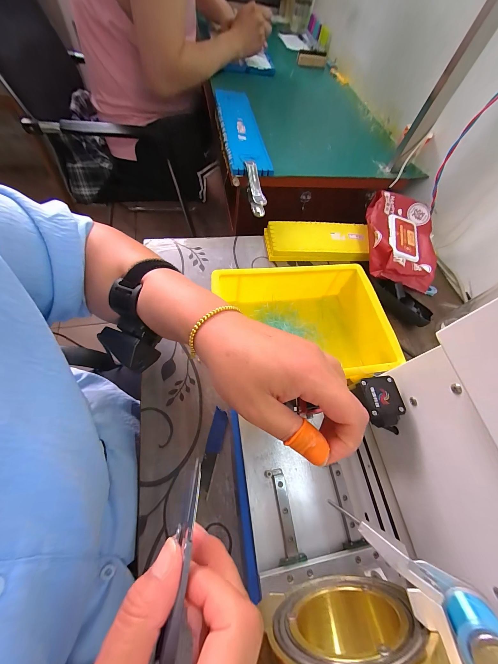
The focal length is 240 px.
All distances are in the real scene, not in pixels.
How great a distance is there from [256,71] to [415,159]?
1.972 ft

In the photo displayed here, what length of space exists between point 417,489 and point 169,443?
0.940ft

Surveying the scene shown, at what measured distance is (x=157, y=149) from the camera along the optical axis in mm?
828

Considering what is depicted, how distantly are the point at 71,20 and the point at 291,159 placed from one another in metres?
1.356

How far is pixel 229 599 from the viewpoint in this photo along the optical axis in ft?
0.379

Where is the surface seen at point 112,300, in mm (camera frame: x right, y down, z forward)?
(-137, -31, 241)

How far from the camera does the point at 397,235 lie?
1.483 feet

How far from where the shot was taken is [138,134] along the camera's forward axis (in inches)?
31.72

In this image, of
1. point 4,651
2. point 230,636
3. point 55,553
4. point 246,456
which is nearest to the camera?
point 230,636

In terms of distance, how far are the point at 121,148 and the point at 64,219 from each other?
872 millimetres

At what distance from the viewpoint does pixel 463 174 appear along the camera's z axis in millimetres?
474

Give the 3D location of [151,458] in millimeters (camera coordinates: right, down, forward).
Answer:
(-120, 157, 299)

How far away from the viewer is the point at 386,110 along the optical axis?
0.828 metres

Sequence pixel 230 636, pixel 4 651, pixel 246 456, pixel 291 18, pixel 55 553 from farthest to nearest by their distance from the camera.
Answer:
pixel 291 18 > pixel 246 456 > pixel 55 553 > pixel 4 651 > pixel 230 636

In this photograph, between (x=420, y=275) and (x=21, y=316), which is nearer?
(x=21, y=316)

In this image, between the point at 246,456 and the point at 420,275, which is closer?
the point at 246,456

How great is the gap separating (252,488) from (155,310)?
8.95 inches

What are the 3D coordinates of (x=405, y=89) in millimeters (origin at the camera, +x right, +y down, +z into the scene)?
(499, -773, 769)

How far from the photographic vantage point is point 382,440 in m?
0.296

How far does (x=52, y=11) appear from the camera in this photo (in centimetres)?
116.9

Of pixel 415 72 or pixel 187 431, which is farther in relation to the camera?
pixel 415 72

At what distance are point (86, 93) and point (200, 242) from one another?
121.4cm

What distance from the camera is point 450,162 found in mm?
478
